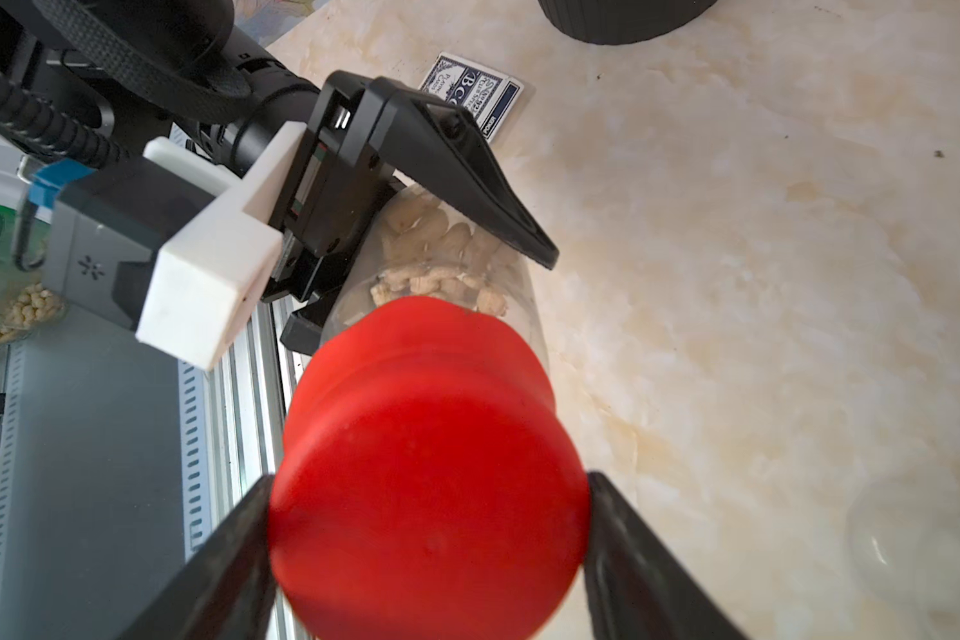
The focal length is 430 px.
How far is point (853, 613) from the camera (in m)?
0.244
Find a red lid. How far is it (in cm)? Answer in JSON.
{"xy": [431, 494], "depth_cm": 8.1}
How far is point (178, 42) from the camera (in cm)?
15.0
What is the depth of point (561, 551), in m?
0.084
